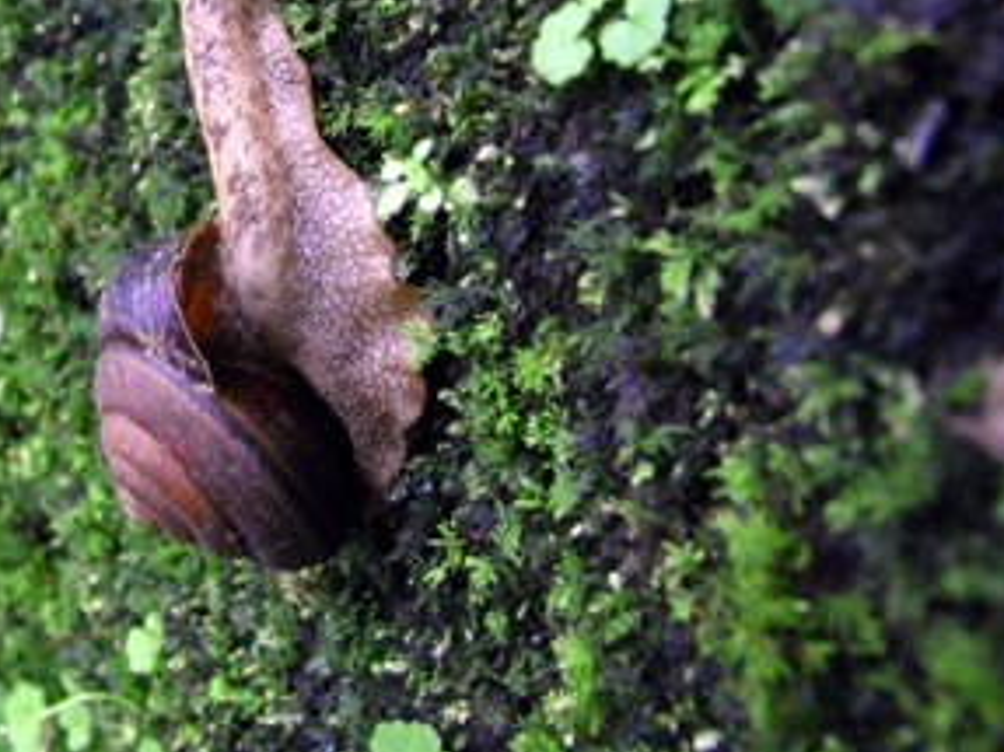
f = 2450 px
<question>If I'm looking through this camera, how far away is the snail? Tell me briefly.</question>
<answer>0.207 m.</answer>
<question>If I'm looking through this camera, how far away is the brown snail shell at pixel x=215, y=417? Tell me briefly.</question>
<answer>0.200 m.</answer>
<question>If I'm looking through this camera, how far away is the spot at pixel x=799, y=519? Tell me briefly.</question>
<answer>0.172 m.</answer>
<question>If I'm looking through this camera, how far away is the spot at pixel x=348, y=152? Tell me briefly.</question>
<answer>0.206 m.</answer>
<question>If I'm looking through this camera, how far away is the small green plant at pixel x=589, y=1? Tell me briefly.</question>
<answer>0.181 m.</answer>
